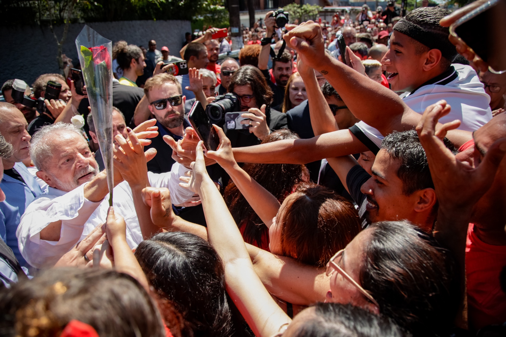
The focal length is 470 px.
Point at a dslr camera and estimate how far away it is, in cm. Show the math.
Pixel: (30, 100)
Edges: (11, 94), (59, 95)
Span in the image = √((59 − 11)² + (95 − 94)²) = 48 px
True span ≈ 24.7 cm
Distance from the camera = focal length × true span / span in the image = 470 × 24.7 / 48 = 241.9 cm
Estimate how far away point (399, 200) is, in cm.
112.1
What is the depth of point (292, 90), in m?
2.310
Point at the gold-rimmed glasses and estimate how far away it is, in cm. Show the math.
Pixel: (345, 274)
Edges: (330, 259), (378, 307)
Span in the image = √((378 − 330)² + (307 − 259)²) = 68 px
True span ≈ 13.6 cm
Distance from the camera = focal length × true span / span in the image = 470 × 13.6 / 68 = 94.0 cm
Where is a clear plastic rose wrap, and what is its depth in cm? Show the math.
Pixel: (99, 92)
Edges: (90, 28), (111, 204)
Span in the image = √((111 − 90)² + (204 − 28)²) = 177 px
True span ≈ 40.5 cm
Distance from the camera = focal length × true span / span in the image = 470 × 40.5 / 177 = 107.5 cm
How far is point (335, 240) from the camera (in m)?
1.118
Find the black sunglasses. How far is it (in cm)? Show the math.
Pixel: (170, 100)
Edges: (149, 104), (182, 98)
Span in the image = √((182 − 149)² + (104 − 98)²) = 34 px
True span ≈ 14.5 cm
Distance from the camera = focal length × true span / span in the image = 470 × 14.5 / 34 = 200.4 cm
